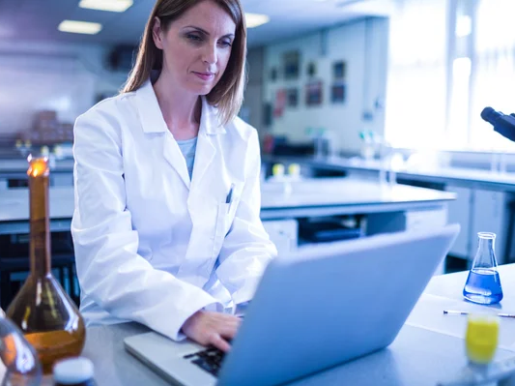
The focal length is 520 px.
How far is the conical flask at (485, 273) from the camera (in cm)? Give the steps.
Edge pixels: (483, 232), (482, 304)
True span ≈ 18.1 cm
Apparent span = √((483 - 482)² + (304 - 232)²) = 72 px
Depth = focal length × true span / apparent span = 520 × 18.1 / 72 = 130.7 cm
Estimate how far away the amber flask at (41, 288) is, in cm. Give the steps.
Edge pixels: (31, 157), (75, 356)
True span ≈ 30.8 cm
Apparent span = √((75 - 31)² + (356 - 157)²) = 204 px
Depth = focal length × true span / apparent span = 520 × 30.8 / 204 = 78.5 cm
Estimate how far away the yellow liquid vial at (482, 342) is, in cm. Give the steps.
Edge pixels: (482, 315), (482, 364)
True span ≈ 6.2 cm
Apparent span = 364 - 315 = 49 px
Depth = focal length × true span / apparent span = 520 × 6.2 / 49 = 65.8 cm
